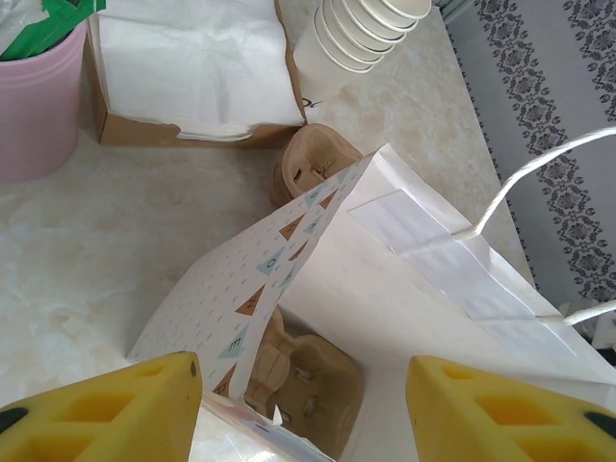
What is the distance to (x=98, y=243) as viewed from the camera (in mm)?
333

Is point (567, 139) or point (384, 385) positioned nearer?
point (384, 385)

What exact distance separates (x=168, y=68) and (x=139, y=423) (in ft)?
1.218

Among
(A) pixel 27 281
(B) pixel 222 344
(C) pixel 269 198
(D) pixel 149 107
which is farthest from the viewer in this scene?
(C) pixel 269 198

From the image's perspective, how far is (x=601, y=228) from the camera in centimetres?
66.3

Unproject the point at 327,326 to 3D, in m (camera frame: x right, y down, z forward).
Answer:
(0.024, 0.087, 0.356)

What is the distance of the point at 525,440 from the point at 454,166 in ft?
2.169

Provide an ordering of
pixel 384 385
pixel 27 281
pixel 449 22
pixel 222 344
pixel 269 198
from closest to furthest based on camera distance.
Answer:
pixel 222 344 → pixel 27 281 → pixel 384 385 → pixel 269 198 → pixel 449 22

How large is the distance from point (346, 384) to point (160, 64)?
0.363m

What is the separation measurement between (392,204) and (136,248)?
26.1 cm

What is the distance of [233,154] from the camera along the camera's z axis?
428 mm

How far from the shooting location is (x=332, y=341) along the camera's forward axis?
377 millimetres

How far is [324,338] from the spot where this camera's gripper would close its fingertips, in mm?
294

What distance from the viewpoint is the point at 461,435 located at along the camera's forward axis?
65mm

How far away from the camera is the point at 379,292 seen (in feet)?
0.861

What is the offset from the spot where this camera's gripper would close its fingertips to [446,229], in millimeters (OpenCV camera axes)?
(67, -36, 83)

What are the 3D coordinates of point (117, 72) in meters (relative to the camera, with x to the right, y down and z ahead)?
(-0.165, -0.145, 0.336)

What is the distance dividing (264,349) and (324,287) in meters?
0.094

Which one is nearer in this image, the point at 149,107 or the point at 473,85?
the point at 149,107

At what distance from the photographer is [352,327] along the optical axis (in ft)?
1.089

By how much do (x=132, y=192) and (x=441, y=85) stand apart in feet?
1.945

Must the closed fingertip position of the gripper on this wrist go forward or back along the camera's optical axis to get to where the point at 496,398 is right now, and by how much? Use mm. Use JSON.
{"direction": "back", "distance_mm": 23}

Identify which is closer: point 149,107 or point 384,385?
point 149,107

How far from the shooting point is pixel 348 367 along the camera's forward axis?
38.2 cm

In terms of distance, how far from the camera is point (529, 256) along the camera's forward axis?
76.7 centimetres

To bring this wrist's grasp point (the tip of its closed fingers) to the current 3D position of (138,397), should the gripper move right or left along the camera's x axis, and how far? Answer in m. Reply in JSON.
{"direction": "left", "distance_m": 0.031}

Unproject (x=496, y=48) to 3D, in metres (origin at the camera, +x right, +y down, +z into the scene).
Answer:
(0.396, -0.378, 0.762)
